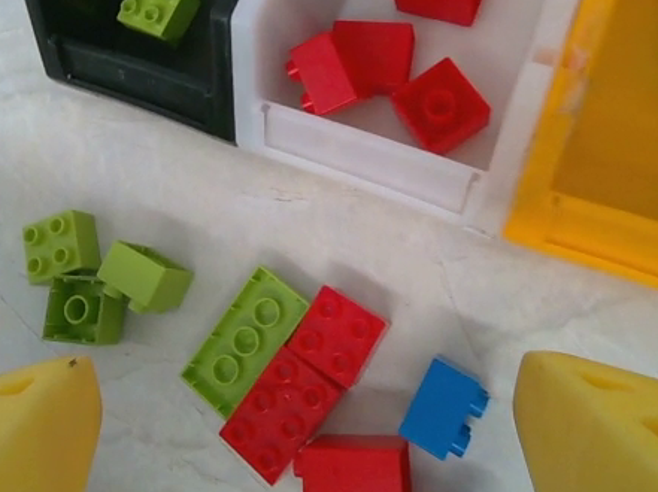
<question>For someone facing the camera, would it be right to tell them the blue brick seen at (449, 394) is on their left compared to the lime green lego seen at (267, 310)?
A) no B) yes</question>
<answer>B</answer>
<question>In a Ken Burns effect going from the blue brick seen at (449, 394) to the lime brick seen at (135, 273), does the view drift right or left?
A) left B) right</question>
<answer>A</answer>
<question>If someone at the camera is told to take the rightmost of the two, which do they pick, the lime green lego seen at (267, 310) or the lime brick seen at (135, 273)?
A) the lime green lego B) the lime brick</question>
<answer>A</answer>
